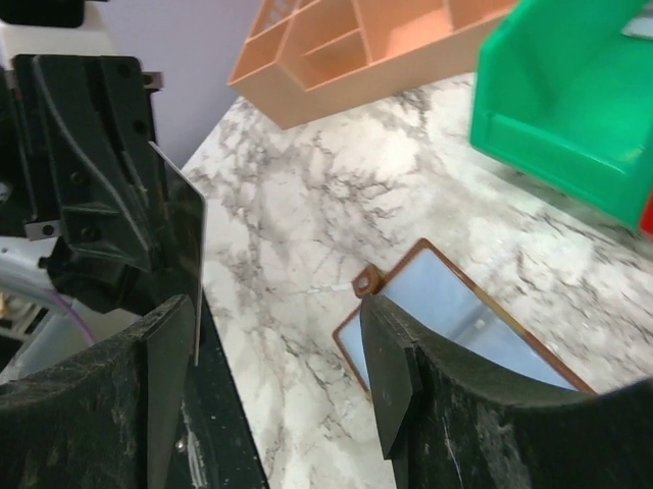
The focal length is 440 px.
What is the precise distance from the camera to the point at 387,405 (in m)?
0.113

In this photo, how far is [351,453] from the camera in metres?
0.298

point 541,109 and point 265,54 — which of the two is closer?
point 541,109

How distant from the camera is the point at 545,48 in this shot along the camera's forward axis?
0.281 meters

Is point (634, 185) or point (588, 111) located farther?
point (588, 111)

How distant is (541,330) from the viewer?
10.13 inches

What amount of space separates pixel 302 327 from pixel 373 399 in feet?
0.826

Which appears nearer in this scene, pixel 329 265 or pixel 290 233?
pixel 329 265

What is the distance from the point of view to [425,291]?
0.304 metres

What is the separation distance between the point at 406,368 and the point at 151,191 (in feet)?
0.517

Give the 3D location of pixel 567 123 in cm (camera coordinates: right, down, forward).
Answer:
(15.7, -7.9, 29.7)

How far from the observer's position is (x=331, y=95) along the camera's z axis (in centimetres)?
45.6

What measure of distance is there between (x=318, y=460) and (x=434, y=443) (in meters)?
0.262

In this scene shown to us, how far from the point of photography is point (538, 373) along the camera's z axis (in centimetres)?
23.9

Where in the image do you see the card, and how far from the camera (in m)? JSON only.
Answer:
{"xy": [190, 238], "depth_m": 0.163}

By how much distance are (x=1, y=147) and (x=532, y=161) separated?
32.7 cm

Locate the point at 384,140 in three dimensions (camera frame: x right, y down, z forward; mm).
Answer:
(52, -97, 414)

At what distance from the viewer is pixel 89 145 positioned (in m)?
0.205
